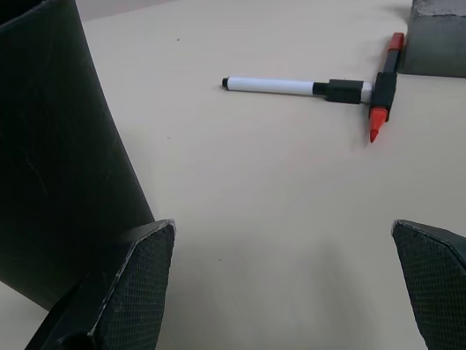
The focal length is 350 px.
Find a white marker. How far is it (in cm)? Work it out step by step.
Pixel: (336, 91)
Endpoints: (222, 82), (371, 93)
Apparent size = √((371 − 222)² + (93 − 82)²) = 149 px
Real size ≈ 10.4 cm
Distance from the camera = focal length × real size / apparent size = 350 × 10.4 / 149 = 24.4 cm
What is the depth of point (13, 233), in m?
0.09
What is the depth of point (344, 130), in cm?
20.9
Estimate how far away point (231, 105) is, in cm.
24.1
